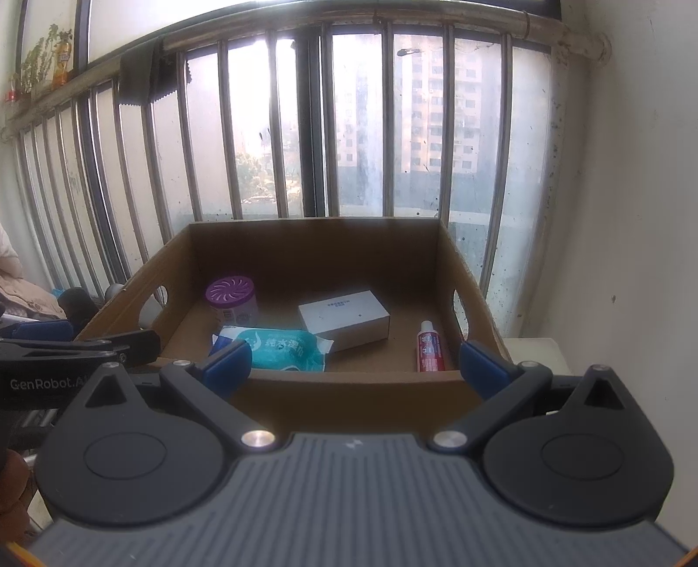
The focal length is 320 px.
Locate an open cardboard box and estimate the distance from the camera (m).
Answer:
(349,393), 0.215 m

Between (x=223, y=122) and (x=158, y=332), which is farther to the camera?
(x=223, y=122)

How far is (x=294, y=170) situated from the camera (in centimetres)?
79.8

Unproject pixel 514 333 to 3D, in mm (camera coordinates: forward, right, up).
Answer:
(915, 507, -208)

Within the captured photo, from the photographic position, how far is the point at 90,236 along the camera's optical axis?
0.964 meters

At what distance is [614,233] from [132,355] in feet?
2.587

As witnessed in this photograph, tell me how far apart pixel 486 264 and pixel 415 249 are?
1.370 ft

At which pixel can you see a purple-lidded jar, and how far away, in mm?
(231,299), 412 mm

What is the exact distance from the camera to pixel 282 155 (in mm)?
769

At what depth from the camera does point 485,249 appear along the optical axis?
803 mm

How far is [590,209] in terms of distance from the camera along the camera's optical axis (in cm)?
60.9

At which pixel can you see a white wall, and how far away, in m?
[620, 196], 0.491 m

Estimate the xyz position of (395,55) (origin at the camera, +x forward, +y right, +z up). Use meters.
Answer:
(0.613, 0.096, 0.475)

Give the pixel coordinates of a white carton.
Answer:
[345,319]

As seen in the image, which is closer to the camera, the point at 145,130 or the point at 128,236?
the point at 145,130

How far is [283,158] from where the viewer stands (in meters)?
0.782

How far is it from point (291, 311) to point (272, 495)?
0.451 metres

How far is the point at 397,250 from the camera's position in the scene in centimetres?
48.5

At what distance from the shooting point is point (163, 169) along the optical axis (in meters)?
0.799

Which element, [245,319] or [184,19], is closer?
[245,319]

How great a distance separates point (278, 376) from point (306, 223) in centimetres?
29.2
